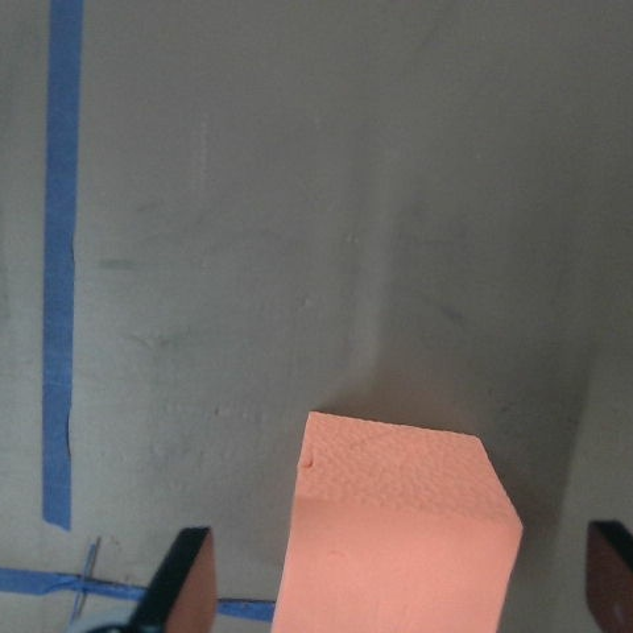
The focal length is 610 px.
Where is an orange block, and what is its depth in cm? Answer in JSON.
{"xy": [405, 530], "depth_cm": 15.4}
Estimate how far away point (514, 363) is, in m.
0.206
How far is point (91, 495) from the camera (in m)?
0.216
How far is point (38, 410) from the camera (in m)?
0.210
